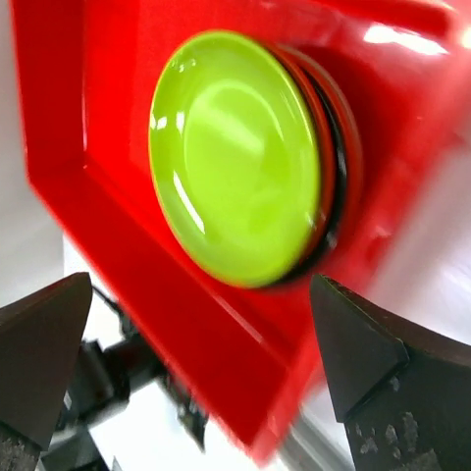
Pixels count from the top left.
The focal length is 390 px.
Q: aligned with the lime plate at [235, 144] within 1.4 inches? Reply YES or NO.
A: YES
Q: depth of the lime plate
A: approx. 9.1 inches
